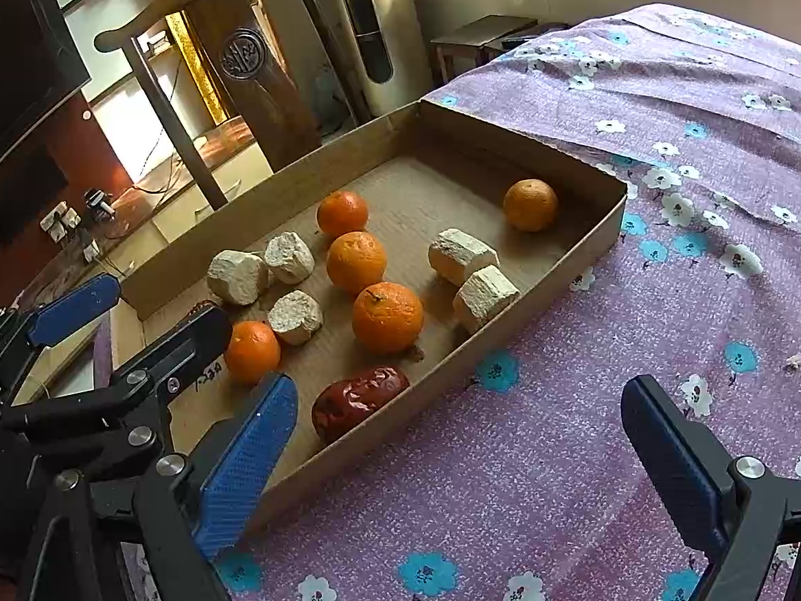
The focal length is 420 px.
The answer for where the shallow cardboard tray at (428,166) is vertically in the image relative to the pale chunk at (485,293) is up.
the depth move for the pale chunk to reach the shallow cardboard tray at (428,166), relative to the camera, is farther
